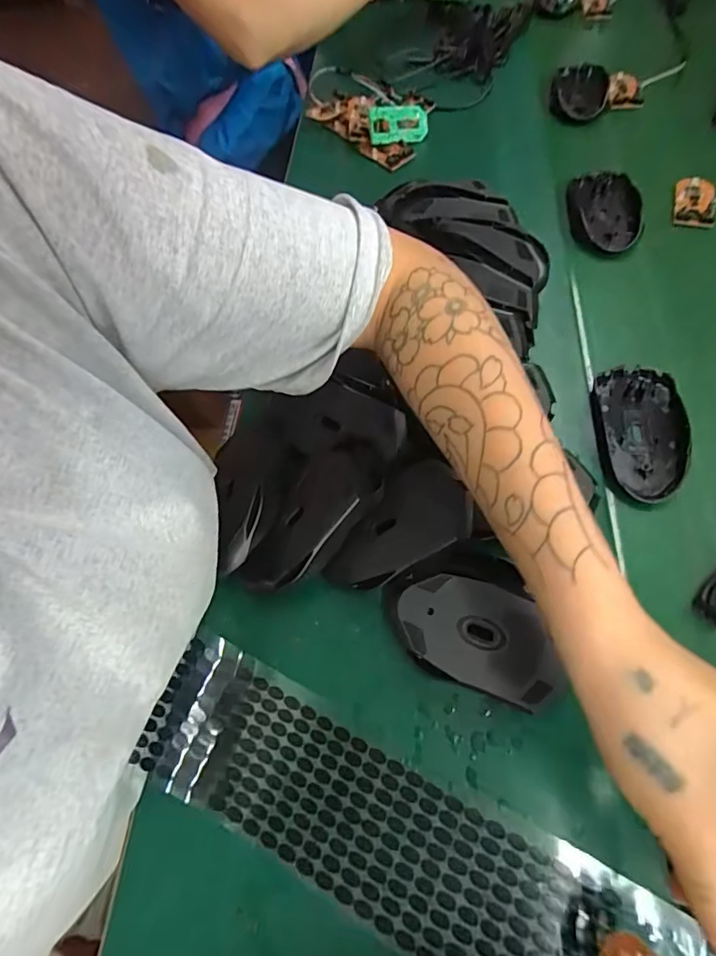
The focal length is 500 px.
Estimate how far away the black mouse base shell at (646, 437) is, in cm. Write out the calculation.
Edge pixels: (640, 367), (640, 506)
True size ≈ 10.6 cm
Size in pixels = 506 - 367 = 139 px
Depth = focal length · true size / size in pixels = 500 · 10.6 / 139 = 38.1 cm
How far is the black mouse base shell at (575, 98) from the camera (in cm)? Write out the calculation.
Edge pixels: (583, 63), (582, 125)
True size ≈ 7.6 cm
Size in pixels = √((583 - 582)² + (125 - 63)²) = 62 px
Depth = focal length · true size / size in pixels = 500 · 7.6 / 62 = 61.3 cm
